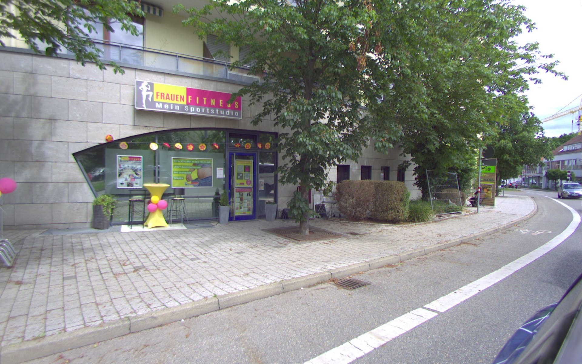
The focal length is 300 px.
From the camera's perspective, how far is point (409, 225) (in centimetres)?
1001

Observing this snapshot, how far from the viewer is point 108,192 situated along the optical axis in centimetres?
819

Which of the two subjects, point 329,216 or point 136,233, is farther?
point 329,216

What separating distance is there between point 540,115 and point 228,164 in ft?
110

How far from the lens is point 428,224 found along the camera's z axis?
10.5m

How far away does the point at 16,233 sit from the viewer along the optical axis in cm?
683

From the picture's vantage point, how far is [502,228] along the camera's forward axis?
1018cm

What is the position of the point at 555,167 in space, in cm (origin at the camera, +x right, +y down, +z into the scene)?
(5296, -210, 5935)

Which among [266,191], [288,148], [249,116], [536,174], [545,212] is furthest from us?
[536,174]

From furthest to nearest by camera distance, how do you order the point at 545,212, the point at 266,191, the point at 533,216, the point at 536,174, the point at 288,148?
1. the point at 536,174
2. the point at 545,212
3. the point at 533,216
4. the point at 266,191
5. the point at 288,148

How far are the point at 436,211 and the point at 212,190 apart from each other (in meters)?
8.59

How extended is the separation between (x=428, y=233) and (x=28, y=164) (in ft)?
35.1

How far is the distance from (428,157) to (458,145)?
128cm

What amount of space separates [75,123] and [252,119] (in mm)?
4782

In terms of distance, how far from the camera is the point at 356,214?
1034cm

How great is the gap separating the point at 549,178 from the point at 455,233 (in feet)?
280

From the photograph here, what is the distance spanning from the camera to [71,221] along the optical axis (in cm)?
772

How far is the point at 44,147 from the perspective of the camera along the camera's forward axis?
7.48 meters

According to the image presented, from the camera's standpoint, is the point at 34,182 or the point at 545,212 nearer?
the point at 34,182

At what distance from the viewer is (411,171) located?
52.3 ft

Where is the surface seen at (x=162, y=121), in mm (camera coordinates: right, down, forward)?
(-3564, -1560, 8563)

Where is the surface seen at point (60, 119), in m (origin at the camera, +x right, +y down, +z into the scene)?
(-5.70, -1.44, 7.57)

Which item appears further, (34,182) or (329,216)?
(329,216)
